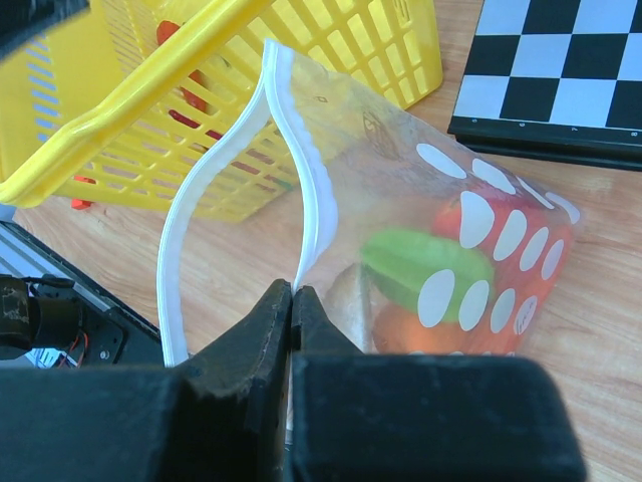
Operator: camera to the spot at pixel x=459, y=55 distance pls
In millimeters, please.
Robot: 398 mm.
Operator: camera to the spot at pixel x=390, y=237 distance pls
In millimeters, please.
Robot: 166 mm.
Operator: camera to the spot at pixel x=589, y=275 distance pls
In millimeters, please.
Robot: 321 mm.
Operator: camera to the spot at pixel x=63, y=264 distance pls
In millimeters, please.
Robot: 602 mm.
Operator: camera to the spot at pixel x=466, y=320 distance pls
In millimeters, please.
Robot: 221 mm.
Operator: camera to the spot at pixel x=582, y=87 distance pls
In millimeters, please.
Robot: 314 mm.
